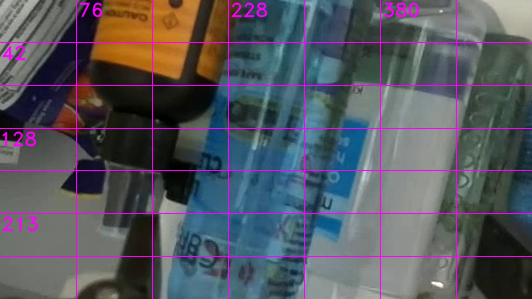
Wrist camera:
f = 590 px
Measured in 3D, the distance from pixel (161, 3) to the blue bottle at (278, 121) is 0.055 m.
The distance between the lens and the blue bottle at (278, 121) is 0.198 m.
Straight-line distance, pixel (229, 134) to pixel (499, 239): 0.089 m.
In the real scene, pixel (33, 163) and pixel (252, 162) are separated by 0.327 m, point to point.
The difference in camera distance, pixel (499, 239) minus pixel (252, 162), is -0.044 m.
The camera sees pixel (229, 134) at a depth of 0.199 m.
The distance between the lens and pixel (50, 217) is 0.469 m.
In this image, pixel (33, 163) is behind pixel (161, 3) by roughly 0.273 m.
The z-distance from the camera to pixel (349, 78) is 0.211 m.
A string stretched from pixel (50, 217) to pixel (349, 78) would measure 0.340 m.
